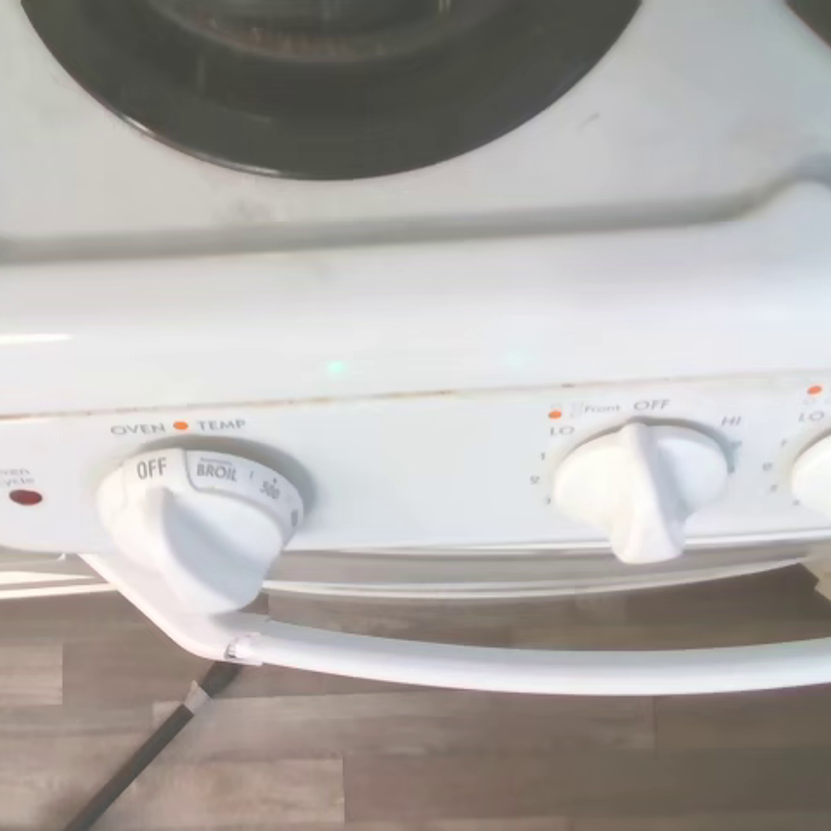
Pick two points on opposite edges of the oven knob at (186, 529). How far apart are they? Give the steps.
Real size ≈ 4.3 cm
Opposite edges: (150, 572), (247, 459)
Size in the image = √((247 - 150)² + (572 - 459)²) = 149 px
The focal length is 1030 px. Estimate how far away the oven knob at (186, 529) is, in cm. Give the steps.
Depth = focal length × real size / size in the image = 1030 × 4.3 / 149 = 29.7 cm
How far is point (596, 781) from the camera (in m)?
1.14
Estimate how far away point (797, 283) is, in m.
0.26
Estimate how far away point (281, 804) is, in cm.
115.0
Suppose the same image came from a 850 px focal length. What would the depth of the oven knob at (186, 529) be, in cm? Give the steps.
Depth = focal length × real size / size in the image = 850 × 4.3 / 149 = 24.5 cm
